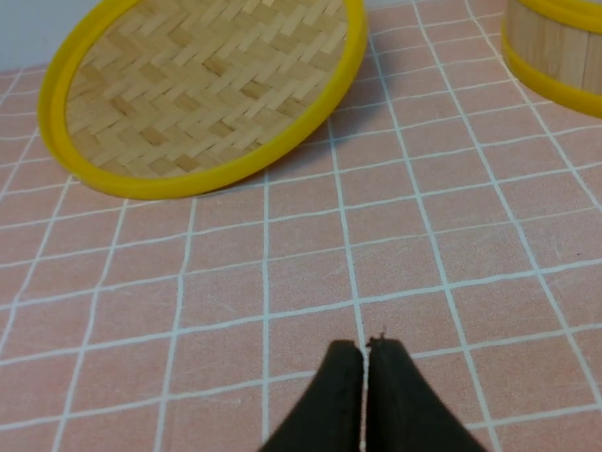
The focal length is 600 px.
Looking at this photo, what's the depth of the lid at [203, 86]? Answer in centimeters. ~48.1 centimeters
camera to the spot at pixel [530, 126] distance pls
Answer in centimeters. ~40.0 centimeters
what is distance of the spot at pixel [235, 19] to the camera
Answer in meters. ~0.507 meters
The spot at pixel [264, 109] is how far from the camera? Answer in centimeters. ~43.9 centimeters
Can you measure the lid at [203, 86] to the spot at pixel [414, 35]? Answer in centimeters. ~19.2 centimeters
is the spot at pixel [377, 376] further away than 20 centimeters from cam no
